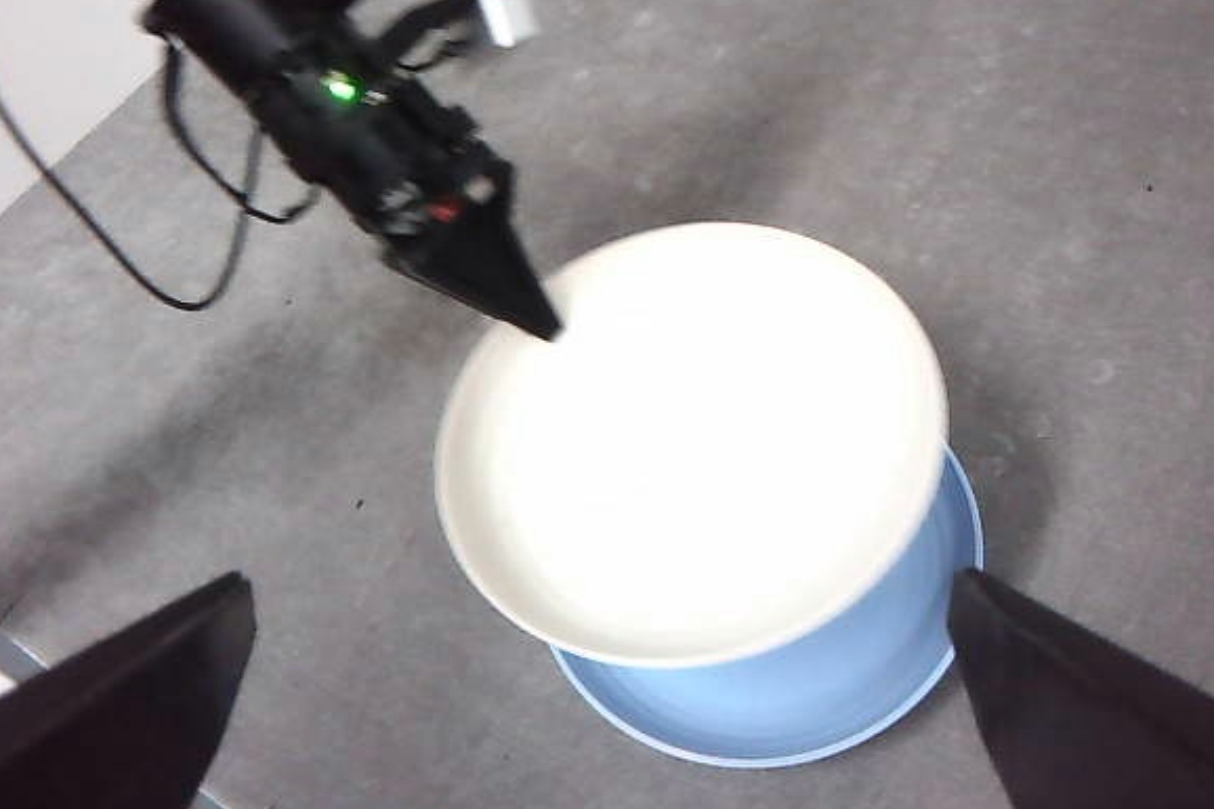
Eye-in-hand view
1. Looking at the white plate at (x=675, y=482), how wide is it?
Looks like 19.3 cm.
